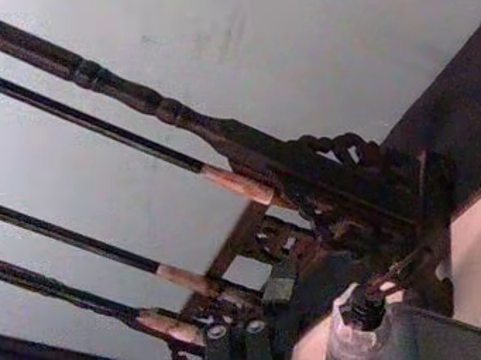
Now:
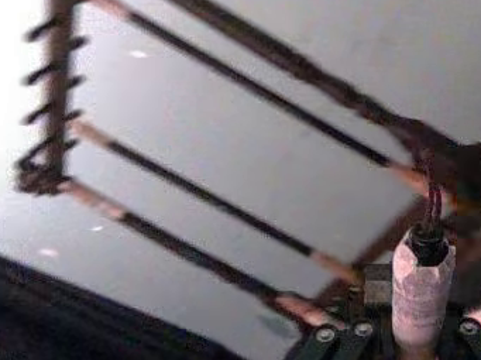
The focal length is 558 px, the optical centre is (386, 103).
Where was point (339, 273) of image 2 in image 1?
[191, 285]
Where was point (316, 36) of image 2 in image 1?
[159, 35]
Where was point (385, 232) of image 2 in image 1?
[227, 239]
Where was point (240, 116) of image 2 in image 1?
hidden
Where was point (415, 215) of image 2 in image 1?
[252, 218]
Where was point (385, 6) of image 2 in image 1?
out of view
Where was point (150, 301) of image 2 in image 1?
[46, 331]
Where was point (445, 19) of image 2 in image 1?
[287, 6]
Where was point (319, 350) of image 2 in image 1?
on the gripper
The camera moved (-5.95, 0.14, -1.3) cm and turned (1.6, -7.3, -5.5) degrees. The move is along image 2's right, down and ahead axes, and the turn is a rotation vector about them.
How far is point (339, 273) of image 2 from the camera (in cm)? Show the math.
Match in image 1: (191, 285)
Lens distortion: small
Without the rotation = (191, 285) rotated by (-1.6, 7.3, 5.5) degrees = (250, 280)
Disparity in x = 250 − 339 = -89 px
Pixels from centre = 250 − 386 = -136 px
Depth = (focal length × move right − pixels from centre × move ahead) / disparity = (558 × (-5.95) − (-136) × (-1.3)) / (-89) = (-3320.1 − 176.8) / (-89) = -3496.9 / (-89) = 39.3 cm
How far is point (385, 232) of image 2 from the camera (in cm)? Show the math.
Match in image 1: (227, 239)
Lens distortion: small
Without the rotation = (227, 239) rotated by (-1.6, 7.3, 5.5) degrees = (288, 239)
Disparity in x = 288 − 385 = -97 px
Pixels from centre = 288 − 386 = -98 px
Depth = (focal length × move right − pixels from centre × move ahead) / disparity = (558 × (-5.95) − (-98) × (-1.3)) / (-97) = (-3320.1 − 127.4) / (-97) = -3447.5 / (-97) = 35.5 cm
